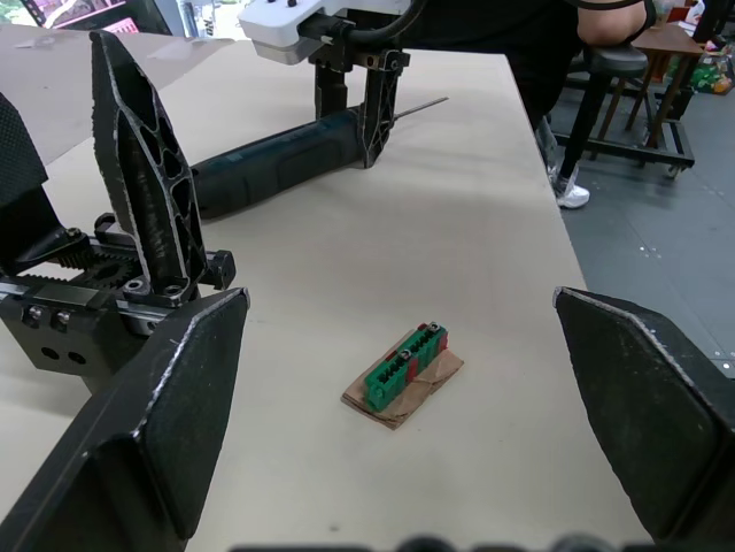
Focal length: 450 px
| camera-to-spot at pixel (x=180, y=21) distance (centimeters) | 108.3 |
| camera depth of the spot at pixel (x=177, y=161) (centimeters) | 13.5 |
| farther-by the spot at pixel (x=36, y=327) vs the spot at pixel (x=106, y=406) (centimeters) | 7.7 |
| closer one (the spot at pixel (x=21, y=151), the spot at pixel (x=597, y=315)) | spot at pixel (x=597, y=315) |
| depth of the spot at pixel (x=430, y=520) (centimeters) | 15.3 |
